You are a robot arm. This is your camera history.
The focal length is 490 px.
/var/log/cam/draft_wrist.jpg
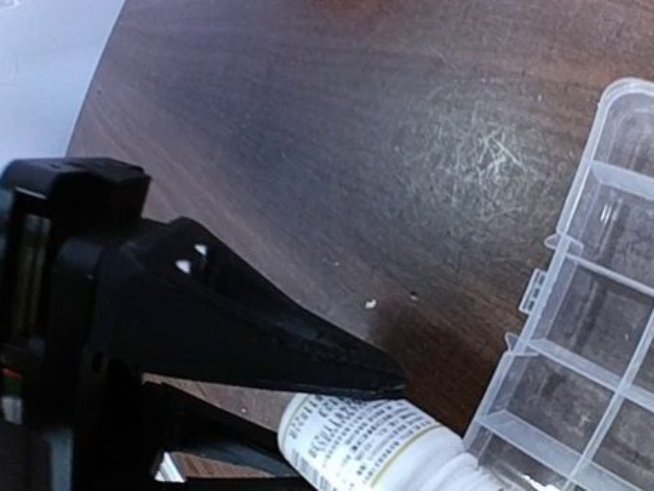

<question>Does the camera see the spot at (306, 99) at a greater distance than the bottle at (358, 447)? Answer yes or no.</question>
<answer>yes</answer>
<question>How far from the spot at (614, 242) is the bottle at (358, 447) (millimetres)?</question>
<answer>88</answer>
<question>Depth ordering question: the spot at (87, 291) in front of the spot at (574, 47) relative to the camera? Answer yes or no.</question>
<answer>yes</answer>
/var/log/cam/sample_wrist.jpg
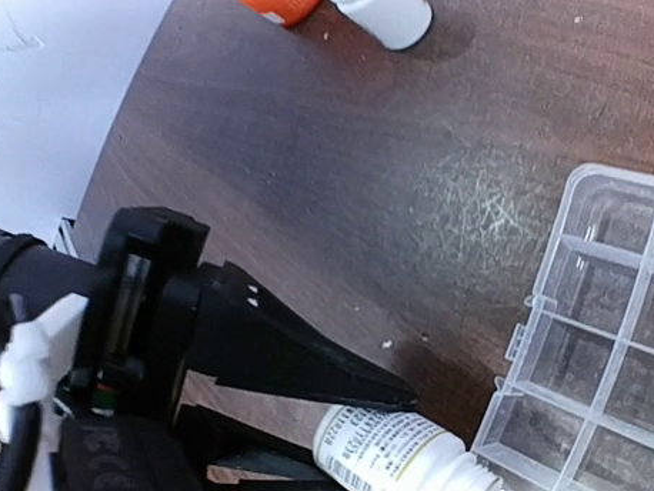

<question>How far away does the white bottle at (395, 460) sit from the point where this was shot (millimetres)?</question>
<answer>128</answer>
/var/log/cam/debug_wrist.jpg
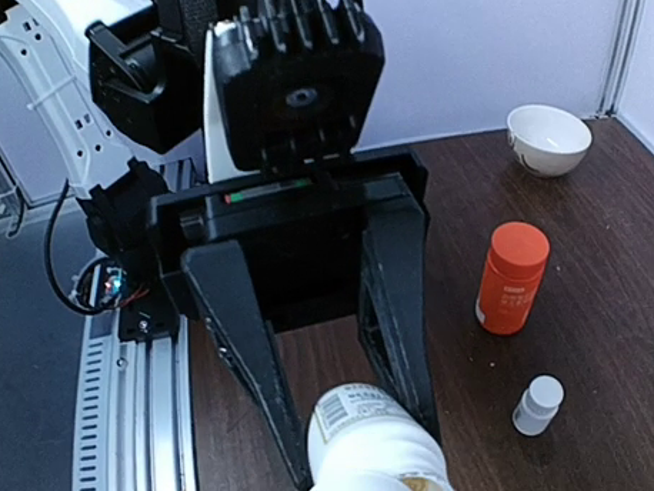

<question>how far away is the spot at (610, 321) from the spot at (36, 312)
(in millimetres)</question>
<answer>666</answer>
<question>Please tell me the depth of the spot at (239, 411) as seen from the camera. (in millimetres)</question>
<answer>425</answer>
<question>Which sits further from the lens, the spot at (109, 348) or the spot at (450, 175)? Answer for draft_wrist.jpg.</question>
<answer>spot at (450, 175)</answer>
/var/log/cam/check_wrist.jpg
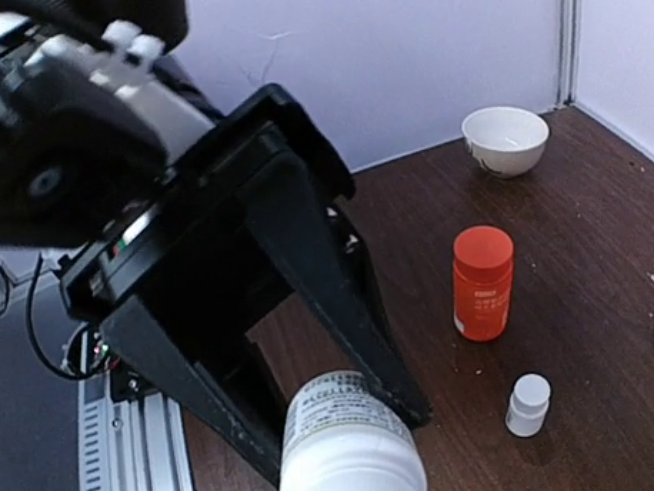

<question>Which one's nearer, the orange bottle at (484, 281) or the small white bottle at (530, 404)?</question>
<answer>small white bottle</answer>
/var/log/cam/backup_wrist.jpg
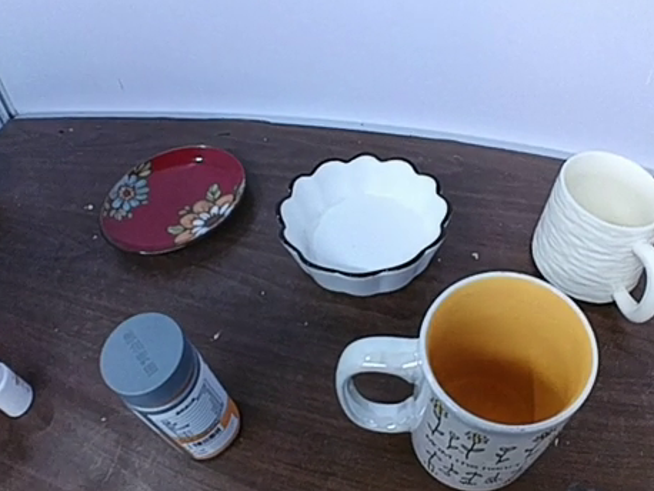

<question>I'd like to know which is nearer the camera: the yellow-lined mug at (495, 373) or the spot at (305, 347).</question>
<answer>yellow-lined mug at (495, 373)</answer>
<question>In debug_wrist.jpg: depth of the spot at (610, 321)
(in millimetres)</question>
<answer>445</answer>
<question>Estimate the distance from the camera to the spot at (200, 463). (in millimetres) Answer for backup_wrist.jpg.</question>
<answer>304</answer>
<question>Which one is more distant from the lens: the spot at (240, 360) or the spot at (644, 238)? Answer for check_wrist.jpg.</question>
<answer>spot at (644, 238)</answer>
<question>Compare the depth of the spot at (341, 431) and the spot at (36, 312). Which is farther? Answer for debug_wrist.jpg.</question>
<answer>spot at (36, 312)</answer>
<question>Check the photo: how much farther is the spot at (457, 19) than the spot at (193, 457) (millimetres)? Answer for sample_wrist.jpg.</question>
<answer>73</answer>
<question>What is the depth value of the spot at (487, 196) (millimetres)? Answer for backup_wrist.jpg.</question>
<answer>449</answer>
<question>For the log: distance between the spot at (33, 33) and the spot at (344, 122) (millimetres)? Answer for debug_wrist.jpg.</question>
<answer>368</answer>
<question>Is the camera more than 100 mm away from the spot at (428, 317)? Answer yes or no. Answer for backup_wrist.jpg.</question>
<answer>yes</answer>
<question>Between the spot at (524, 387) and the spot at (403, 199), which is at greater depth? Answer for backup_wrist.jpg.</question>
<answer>spot at (403, 199)</answer>
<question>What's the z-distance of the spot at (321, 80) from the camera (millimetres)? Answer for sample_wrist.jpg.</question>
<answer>278</answer>
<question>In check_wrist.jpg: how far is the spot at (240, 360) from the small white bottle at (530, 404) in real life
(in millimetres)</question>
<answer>264</answer>
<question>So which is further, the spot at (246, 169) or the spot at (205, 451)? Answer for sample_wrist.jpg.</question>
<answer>spot at (246, 169)</answer>
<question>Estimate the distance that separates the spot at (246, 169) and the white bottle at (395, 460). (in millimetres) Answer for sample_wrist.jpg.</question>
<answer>224</answer>
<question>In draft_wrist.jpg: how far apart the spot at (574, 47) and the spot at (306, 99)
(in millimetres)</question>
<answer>125</answer>
